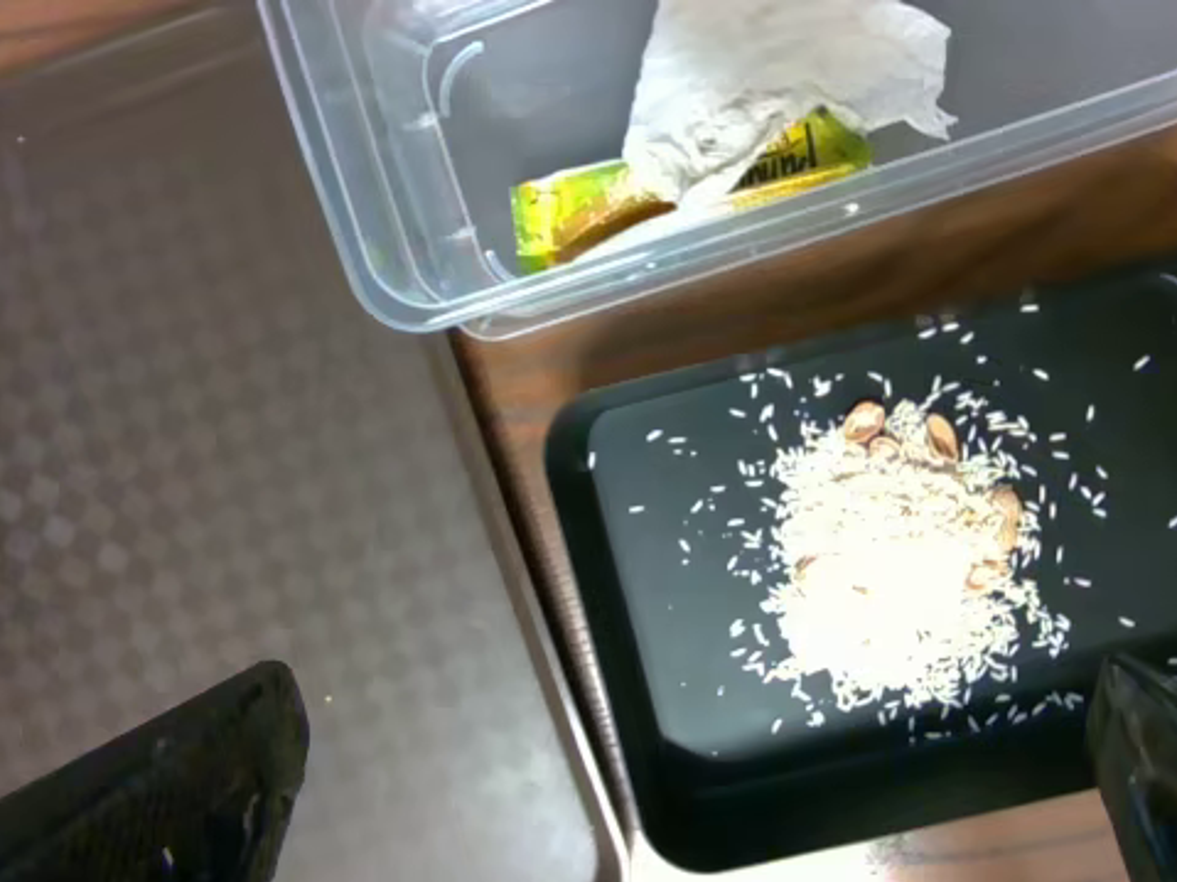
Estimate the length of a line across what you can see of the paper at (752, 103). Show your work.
Real size ≈ 11.2 cm
Opposite edges: (635, 103), (937, 103)
Size in the image = 937 − 635 = 302 px
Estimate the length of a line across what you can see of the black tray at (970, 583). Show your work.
Real size ≈ 19.4 cm
Opposite edges: (907, 322), (1024, 802)
Size in the image = √((1024 − 907)² + (802 − 322)²) = 494 px
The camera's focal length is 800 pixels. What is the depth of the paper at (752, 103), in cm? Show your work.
Depth = focal length × real size ÷ size in the image = 800 × 11.2 ÷ 302 = 29.7 cm
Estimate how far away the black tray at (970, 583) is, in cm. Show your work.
Depth = focal length × real size ÷ size in the image = 800 × 19.4 ÷ 494 = 31.4 cm
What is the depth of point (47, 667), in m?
0.34
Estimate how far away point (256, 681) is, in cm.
9.1
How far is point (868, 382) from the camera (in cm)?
31.9
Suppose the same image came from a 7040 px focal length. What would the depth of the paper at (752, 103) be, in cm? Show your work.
Depth = focal length × real size ÷ size in the image = 7040 × 11.2 ÷ 302 = 261.1 cm
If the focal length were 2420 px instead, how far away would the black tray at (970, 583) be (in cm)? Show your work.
Depth = focal length × real size ÷ size in the image = 2420 × 19.4 ÷ 494 = 95.0 cm
